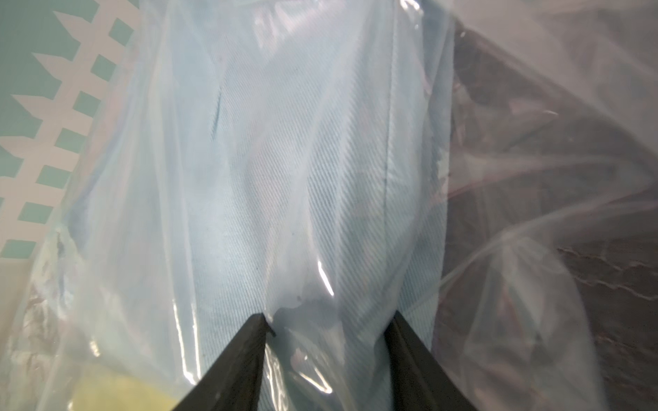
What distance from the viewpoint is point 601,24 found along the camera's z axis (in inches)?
4.47

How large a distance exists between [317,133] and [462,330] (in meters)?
0.11

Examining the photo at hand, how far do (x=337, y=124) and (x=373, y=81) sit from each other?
0.02 metres

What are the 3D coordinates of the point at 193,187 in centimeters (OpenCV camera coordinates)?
(-7.2, -0.9, 12.3)

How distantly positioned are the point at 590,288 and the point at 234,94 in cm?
17.8

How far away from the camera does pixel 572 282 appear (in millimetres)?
101

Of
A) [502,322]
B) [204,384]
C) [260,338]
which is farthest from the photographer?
[502,322]

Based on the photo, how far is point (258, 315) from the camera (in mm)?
90

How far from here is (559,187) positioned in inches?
4.19

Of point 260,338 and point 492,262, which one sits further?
point 492,262

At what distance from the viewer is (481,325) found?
0.11m

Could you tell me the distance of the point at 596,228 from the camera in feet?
0.34

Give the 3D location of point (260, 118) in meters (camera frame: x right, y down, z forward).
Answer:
(-0.031, -0.037, 0.104)

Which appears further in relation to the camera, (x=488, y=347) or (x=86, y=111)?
(x=86, y=111)

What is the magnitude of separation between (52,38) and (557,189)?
580mm

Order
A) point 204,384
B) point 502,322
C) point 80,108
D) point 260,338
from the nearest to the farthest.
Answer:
point 204,384 → point 260,338 → point 502,322 → point 80,108

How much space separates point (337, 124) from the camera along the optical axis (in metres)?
0.08

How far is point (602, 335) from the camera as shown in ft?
0.32

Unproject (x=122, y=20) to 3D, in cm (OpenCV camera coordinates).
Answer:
(-33.3, -27.8, 36.3)

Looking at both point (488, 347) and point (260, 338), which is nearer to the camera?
point (260, 338)

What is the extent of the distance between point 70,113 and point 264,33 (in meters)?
0.45

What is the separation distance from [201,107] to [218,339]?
0.366 ft

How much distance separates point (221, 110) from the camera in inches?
4.71
